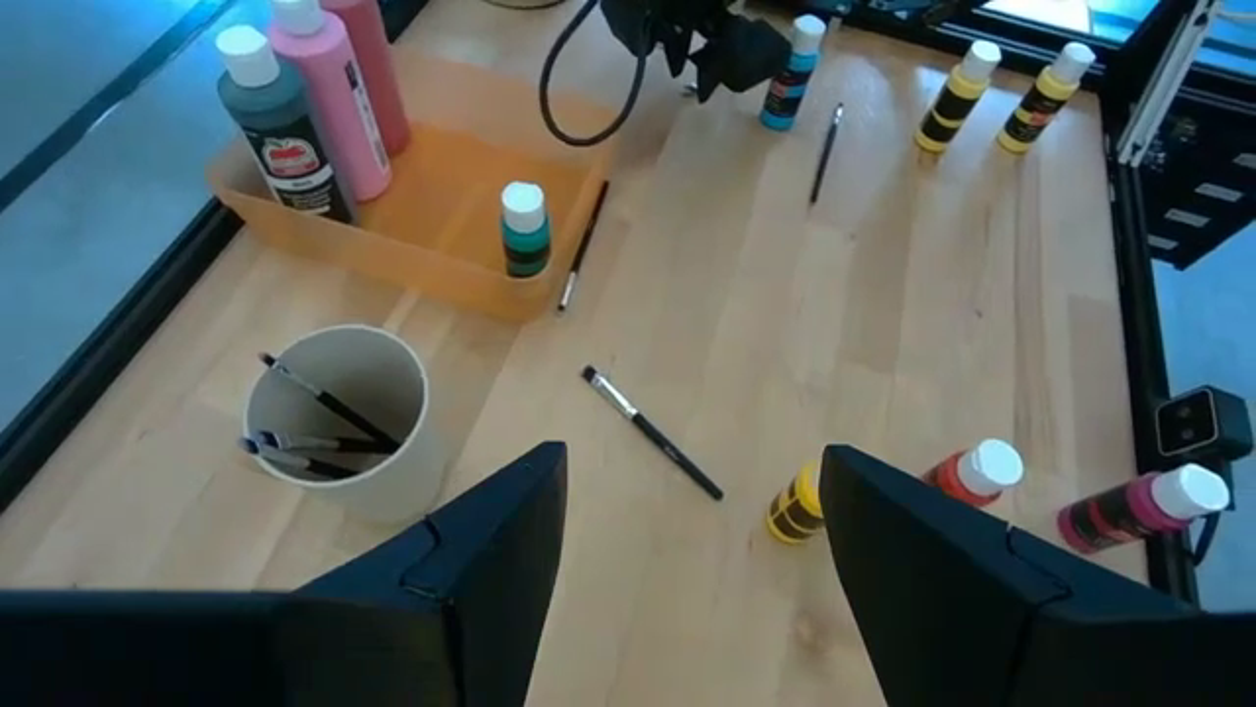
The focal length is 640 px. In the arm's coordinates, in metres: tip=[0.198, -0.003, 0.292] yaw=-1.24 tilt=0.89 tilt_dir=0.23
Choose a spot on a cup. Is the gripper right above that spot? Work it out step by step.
Cup: at (350, 360)
Spot straight below the gripper: (589, 660)
Gap right in the picture: about -0.139 m
Gap up in the picture: about 0.133 m
Picture right, in the arm's axes = (cos(yaw), sin(yaw)) = (cos(-1.24), sin(-1.24)) = (0.325, -0.946)
Picture up, in the arm's axes = (-sin(yaw), cos(yaw)) = (0.946, 0.325)
Move = gap right * picture right + gap up * picture up = -0.139 * (0.325, -0.946) + 0.133 * (0.946, 0.325) = (0.081, 0.175) m
Goal = tip + move = (0.198, -0.003) + (0.081, 0.175) = (0.279, 0.172) m
Distance to move = sqrt(0.081^2 + 0.175^2) = 0.193 m
Lined up (within 0.02 m)? 0.193 >= 0.02, so no
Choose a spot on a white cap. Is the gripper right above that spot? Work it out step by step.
White cap: at (1188, 489)
Spot straight below the gripper: (589, 660)
Gap right in the picture: about 0.327 m
Gap up in the picture: about 0.079 m
Picture right, in the arm's axes = (cos(yaw), sin(yaw)) = (cos(-1.24), sin(-1.24)) = (0.325, -0.946)
Picture up, in the arm's axes = (-sin(yaw), cos(yaw)) = (0.946, 0.325)
Move = gap right * picture right + gap up * picture up = 0.327 * (0.325, -0.946) + 0.079 * (0.946, 0.325) = (0.181, -0.284) m
Goal = tip + move = (0.198, -0.003) + (0.181, -0.284) = (0.379, -0.287) m
Distance to move = sqrt(0.181^2 + (-0.284)^2) = 0.337 m
Lined up (within 0.02 m)? 0.337 >= 0.02, so no
